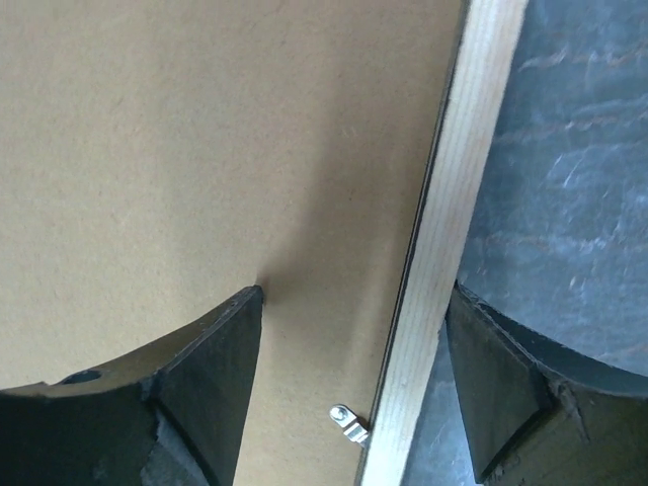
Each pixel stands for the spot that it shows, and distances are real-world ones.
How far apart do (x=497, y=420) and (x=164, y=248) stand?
0.405ft

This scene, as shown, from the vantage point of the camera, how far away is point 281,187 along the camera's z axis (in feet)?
0.495

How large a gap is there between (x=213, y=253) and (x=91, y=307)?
0.177 feet

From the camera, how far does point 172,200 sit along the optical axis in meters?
0.156

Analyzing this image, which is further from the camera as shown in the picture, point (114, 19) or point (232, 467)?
point (114, 19)

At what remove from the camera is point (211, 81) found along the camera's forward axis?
0.143 meters

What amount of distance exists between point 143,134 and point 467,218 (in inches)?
4.37

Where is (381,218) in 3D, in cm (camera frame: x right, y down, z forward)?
(2.0, -0.9, 15.0)

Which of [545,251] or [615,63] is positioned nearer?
[615,63]

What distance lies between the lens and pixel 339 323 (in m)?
0.163

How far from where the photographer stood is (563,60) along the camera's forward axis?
0.131m

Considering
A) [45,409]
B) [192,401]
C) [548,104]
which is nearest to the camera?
[45,409]

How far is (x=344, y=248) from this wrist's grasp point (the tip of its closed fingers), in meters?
0.016

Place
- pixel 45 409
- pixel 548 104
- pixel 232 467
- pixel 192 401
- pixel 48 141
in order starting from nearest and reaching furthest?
1. pixel 45 409
2. pixel 192 401
3. pixel 232 467
4. pixel 548 104
5. pixel 48 141

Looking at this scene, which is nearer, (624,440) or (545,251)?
(624,440)

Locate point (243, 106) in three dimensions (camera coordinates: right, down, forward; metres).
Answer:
(-0.026, -0.044, 0.145)

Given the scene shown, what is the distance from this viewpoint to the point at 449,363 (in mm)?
167

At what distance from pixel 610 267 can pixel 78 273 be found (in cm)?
19.4

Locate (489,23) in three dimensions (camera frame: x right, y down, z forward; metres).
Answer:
(0.049, -0.065, 0.125)

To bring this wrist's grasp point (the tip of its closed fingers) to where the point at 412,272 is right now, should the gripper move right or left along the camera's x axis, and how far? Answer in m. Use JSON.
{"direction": "right", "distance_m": 0.020}

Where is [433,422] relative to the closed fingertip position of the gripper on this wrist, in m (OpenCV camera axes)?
(0.035, 0.056, 0.026)

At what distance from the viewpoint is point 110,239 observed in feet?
0.535

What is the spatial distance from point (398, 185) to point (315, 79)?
43mm

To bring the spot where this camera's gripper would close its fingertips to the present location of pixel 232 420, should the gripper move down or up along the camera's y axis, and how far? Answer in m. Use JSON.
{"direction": "down", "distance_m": 0.029}

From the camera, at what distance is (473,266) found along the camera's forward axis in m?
0.154

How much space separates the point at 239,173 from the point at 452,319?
0.278 ft

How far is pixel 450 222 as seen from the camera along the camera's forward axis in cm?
14.0
